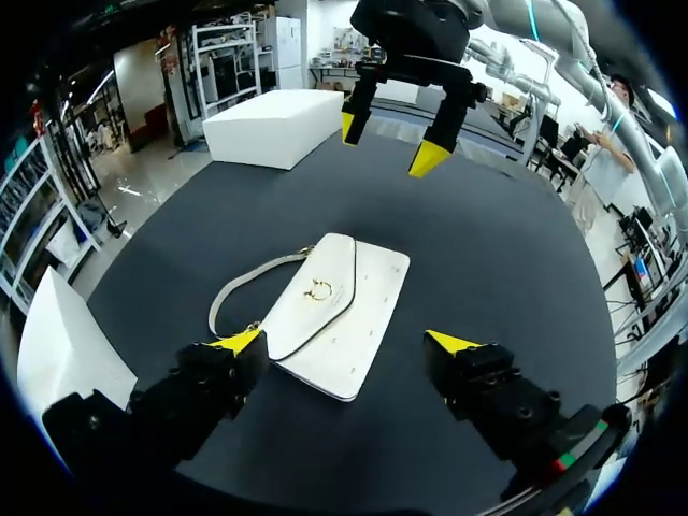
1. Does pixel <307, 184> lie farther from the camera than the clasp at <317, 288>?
yes
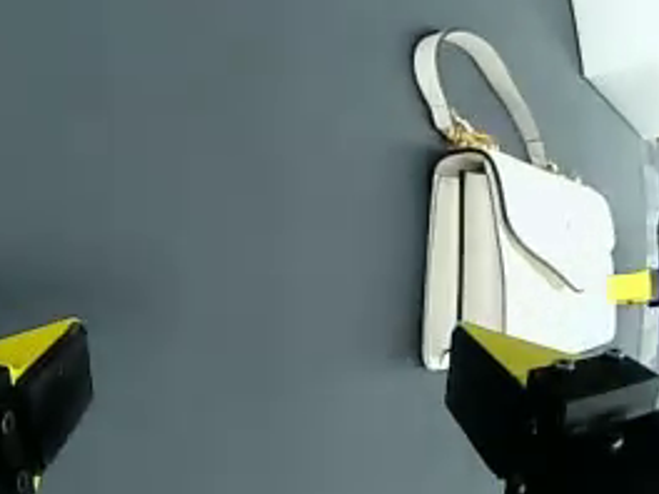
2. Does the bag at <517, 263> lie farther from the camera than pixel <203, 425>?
yes
